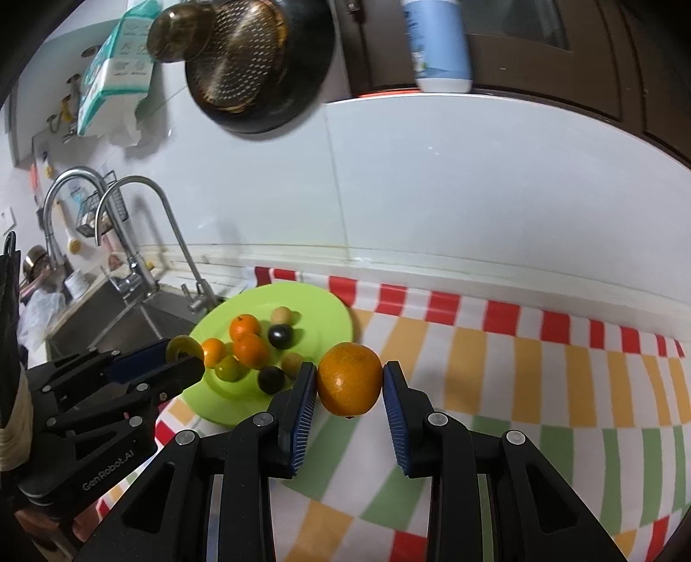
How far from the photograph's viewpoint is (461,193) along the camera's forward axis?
244 mm

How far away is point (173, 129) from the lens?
0.311 m

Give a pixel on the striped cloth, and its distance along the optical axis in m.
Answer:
(518, 346), 0.249 m

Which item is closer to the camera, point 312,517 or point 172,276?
point 312,517

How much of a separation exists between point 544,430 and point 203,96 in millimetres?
514

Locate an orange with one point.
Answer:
(350, 378)

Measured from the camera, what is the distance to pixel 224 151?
1.031 feet

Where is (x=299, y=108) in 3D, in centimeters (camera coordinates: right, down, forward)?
(-5.5, -20.7, 23.5)

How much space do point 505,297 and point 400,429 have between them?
265 millimetres

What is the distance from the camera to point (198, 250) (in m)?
0.475

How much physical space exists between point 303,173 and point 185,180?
256mm

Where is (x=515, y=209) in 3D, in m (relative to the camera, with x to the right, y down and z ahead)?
(0.172, -0.092, 0.228)

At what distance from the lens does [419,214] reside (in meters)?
0.279

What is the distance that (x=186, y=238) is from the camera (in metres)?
0.478

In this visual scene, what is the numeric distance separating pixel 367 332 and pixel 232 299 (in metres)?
0.200

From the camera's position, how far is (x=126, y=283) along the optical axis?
437 mm

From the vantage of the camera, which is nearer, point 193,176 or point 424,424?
point 424,424

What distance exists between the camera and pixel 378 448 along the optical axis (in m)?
0.194

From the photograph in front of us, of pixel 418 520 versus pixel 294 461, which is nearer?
pixel 294 461
